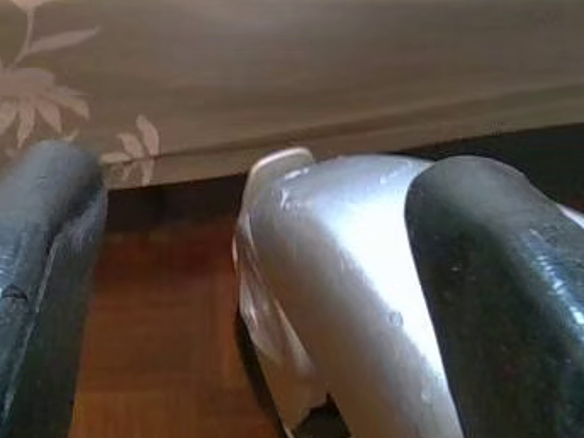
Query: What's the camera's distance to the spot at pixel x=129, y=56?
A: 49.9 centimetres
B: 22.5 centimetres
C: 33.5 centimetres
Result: C
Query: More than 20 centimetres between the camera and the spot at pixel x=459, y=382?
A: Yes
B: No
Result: B
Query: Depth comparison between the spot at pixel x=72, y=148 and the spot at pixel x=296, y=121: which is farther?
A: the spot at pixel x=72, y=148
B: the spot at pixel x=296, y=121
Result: B
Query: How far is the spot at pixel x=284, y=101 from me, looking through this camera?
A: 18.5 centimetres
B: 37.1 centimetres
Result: B
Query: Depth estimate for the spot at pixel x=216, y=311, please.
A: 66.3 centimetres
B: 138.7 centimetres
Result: A
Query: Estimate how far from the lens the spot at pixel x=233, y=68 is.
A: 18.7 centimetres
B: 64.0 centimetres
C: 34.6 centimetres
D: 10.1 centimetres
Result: C
